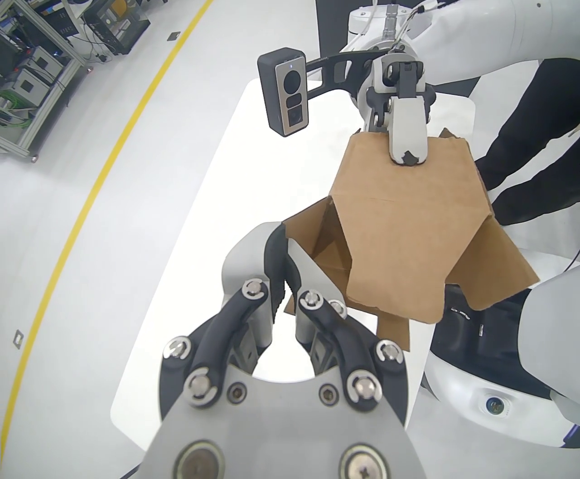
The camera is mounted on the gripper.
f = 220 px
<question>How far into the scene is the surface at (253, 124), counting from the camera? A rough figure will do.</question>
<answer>583 millimeters</answer>
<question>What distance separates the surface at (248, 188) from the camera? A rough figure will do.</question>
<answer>540 millimeters</answer>
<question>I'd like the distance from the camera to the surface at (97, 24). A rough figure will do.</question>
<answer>1719 millimeters</answer>
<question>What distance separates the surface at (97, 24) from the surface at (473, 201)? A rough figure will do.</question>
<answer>3114 millimeters</answer>
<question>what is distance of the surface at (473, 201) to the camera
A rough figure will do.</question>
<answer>114 millimeters</answer>
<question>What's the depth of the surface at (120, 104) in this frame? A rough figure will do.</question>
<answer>1790 millimeters</answer>
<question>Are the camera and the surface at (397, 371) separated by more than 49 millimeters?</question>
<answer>Yes</answer>
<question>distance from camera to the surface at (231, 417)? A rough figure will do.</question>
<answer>55 millimeters</answer>
